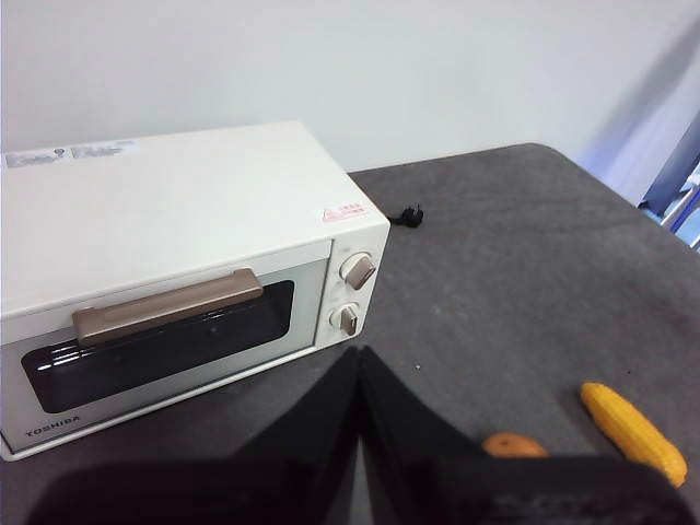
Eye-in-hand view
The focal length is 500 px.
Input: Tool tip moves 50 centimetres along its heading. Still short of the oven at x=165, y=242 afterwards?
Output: no
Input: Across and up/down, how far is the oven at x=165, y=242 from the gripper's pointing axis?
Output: left 158 millimetres, down 55 millimetres
